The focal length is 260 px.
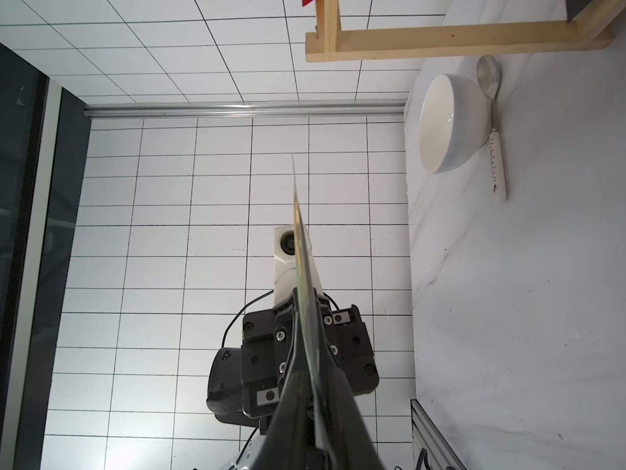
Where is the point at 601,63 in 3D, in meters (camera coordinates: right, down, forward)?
(0.225, -0.124, 0.201)

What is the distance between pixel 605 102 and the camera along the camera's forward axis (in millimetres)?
198

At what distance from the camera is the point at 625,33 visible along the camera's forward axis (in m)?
0.18

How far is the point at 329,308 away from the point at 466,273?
331mm

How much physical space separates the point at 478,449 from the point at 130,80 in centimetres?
102.0

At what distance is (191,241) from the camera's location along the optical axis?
743 millimetres

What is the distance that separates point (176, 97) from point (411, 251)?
2.489ft

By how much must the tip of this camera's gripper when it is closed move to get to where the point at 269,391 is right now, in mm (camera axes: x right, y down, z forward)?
(-29, 42, 72)

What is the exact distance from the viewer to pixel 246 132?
787mm

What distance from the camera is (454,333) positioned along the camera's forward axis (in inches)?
17.38

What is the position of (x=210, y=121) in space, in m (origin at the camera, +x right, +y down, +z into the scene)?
(-0.309, -0.321, 0.798)

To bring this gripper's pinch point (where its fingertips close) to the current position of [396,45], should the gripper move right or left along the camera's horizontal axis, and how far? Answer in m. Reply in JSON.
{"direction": "right", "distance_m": 0.064}

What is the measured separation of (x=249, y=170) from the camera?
768mm

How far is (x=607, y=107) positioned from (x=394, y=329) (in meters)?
0.58

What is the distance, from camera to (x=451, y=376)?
450 mm

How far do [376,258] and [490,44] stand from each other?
1.794 ft

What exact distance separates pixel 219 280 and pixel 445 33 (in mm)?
683

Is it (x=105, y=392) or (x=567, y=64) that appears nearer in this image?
(x=567, y=64)

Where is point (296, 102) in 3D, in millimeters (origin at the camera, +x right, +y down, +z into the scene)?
(-48, -357, 762)

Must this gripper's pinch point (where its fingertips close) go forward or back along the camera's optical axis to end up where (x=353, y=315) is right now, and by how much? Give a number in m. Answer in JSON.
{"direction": "forward", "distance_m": 0.072}

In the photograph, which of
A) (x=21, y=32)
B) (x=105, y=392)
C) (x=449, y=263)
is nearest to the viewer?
(x=449, y=263)

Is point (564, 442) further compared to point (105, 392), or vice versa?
point (105, 392)

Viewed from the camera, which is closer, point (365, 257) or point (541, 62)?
point (541, 62)

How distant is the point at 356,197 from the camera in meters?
0.74

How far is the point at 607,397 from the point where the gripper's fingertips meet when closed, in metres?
0.25

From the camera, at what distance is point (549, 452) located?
0.816 ft

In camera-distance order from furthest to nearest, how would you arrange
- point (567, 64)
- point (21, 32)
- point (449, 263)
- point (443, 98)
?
point (21, 32) → point (449, 263) → point (443, 98) → point (567, 64)
